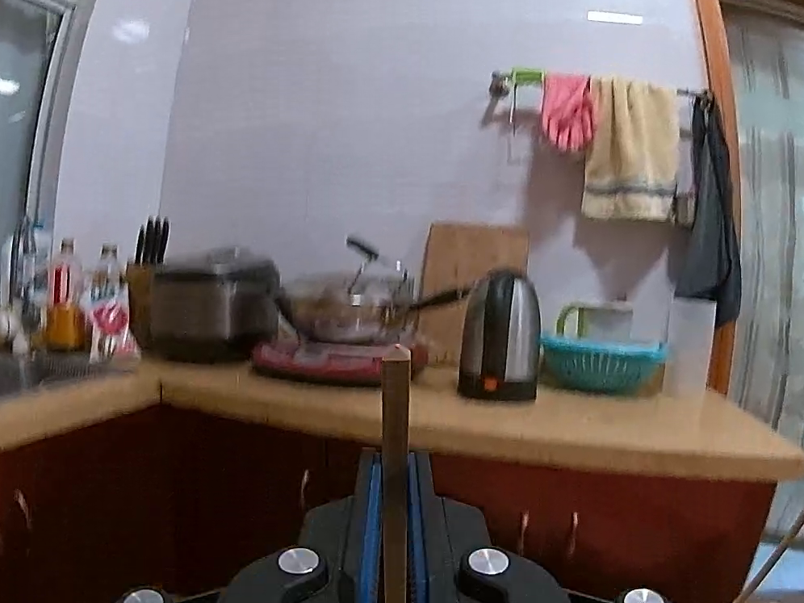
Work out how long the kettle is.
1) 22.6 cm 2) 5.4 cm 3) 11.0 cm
1)
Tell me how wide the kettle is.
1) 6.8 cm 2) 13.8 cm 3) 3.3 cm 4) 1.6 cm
2)
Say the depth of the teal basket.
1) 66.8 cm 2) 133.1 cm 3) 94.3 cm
3)
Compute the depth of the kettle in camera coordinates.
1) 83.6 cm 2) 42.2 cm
1)
